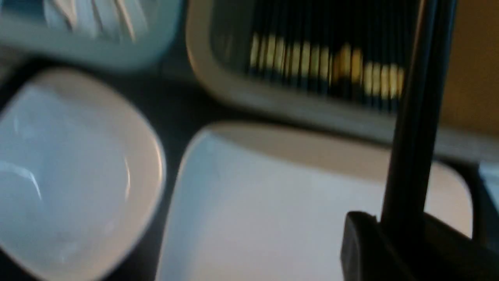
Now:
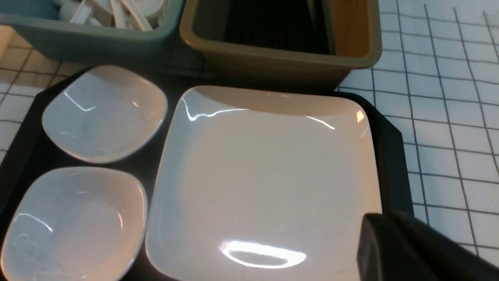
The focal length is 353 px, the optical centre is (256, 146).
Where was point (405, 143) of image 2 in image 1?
out of view
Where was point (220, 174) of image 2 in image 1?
[241, 268]
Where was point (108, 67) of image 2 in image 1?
[66, 78]
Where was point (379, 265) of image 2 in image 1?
on the gripper
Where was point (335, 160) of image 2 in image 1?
hidden
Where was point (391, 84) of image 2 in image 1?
out of view
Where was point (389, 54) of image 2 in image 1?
out of view
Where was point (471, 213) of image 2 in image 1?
out of view
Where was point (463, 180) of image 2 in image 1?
out of view
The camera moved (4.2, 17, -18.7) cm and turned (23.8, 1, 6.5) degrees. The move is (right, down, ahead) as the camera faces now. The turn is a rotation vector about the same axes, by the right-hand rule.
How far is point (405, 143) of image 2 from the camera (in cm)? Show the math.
Same point in image 1: out of view, so can't triangulate
Depth ≈ 45.0 cm
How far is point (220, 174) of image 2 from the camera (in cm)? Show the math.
Same point in image 1: (241, 268)
Lens distortion: small
Corrected for the turn = (241, 268) rotated by (-23.8, -1, -6.5) degrees = (258, 475)
Shift in y = 475 - 174 = 301 px
Pixels from centre = 475 - 146 = 329 px
Depth = (focal length · move down - pixels from centre · move ahead) / shift = (353 · 17 - 329 · (-18.7)) / 301 = (6001 - (-6152.3)) / 301 = 12153.3 / 301 = 40.4 cm
